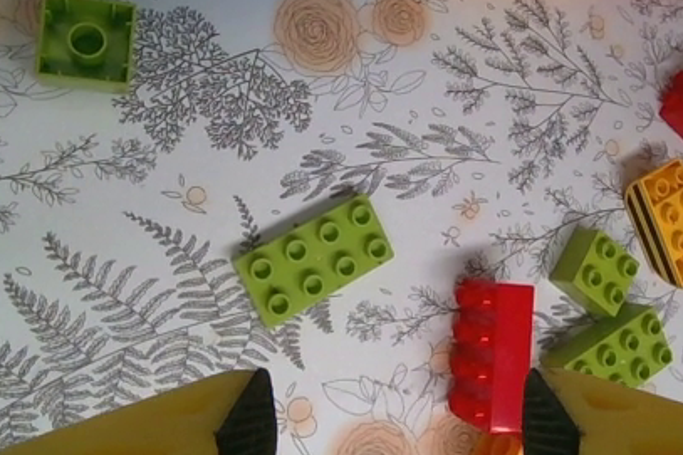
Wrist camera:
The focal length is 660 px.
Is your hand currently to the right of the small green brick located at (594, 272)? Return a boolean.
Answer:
False
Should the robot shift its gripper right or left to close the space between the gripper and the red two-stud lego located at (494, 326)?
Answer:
Right
